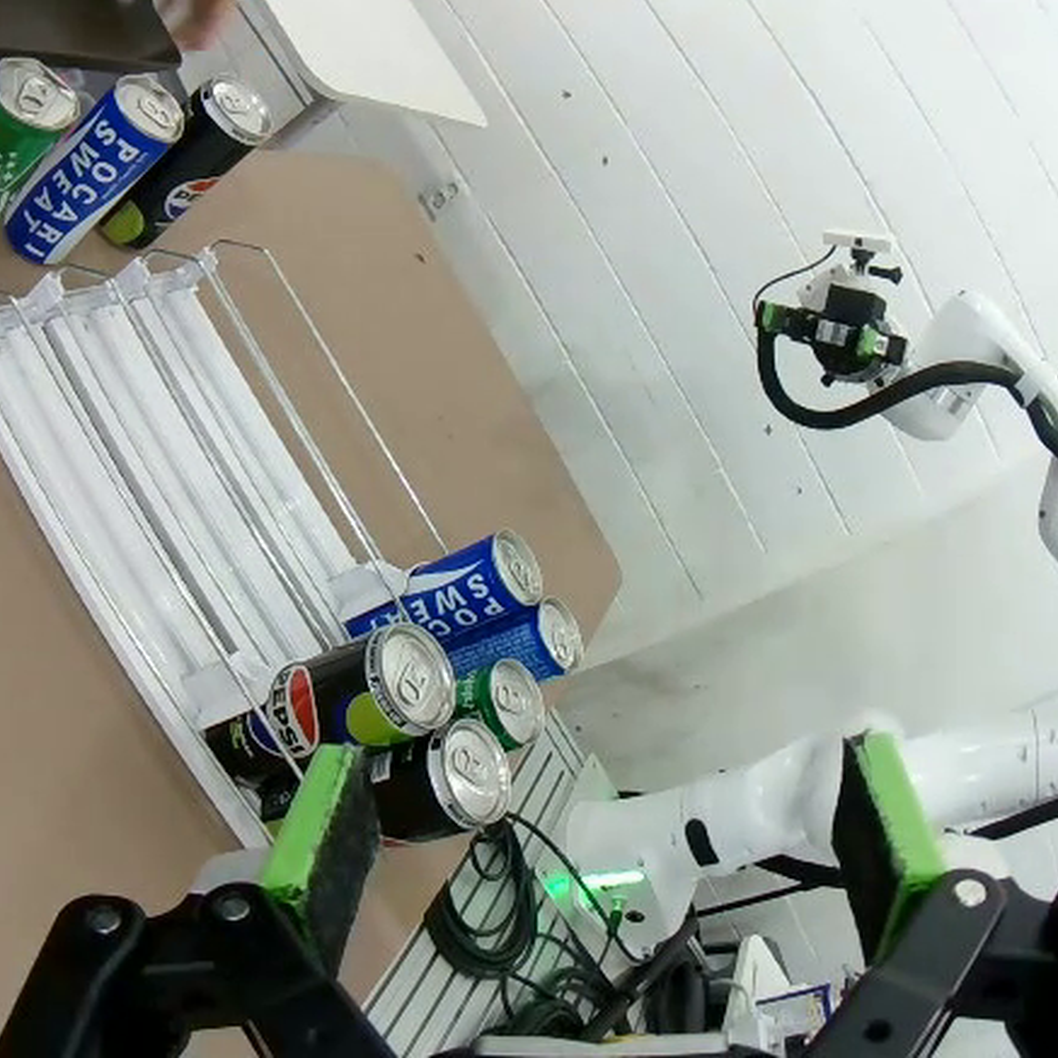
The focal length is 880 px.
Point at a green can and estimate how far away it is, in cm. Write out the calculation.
Pixel: (502, 696)
Opposite edges: (482, 669), (521, 747)
Span in the image = √((521 − 482)² + (747 − 669)²) = 87 px
True span ≈ 4.8 cm
Distance from the camera = focal length × true span ÷ span in the image = 880 × 4.8 ÷ 87 = 48.6 cm
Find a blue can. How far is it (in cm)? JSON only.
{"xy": [134, 124], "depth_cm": 43.4}
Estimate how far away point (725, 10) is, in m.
1.626
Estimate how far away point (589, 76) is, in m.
1.765
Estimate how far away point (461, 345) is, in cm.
95.1
